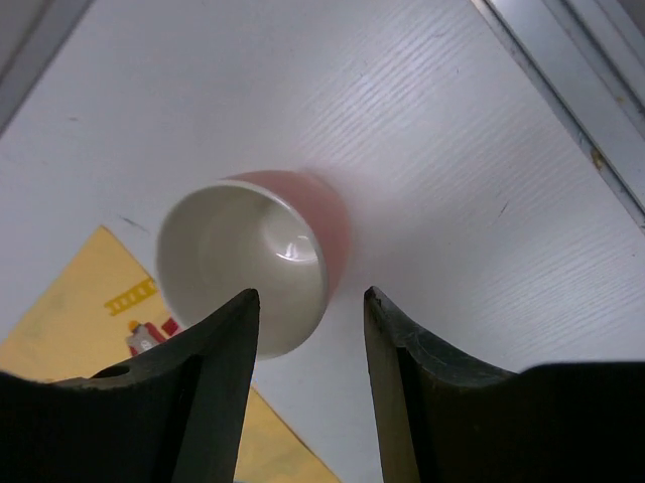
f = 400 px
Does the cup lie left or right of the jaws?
left
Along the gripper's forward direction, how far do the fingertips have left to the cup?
about 104 mm
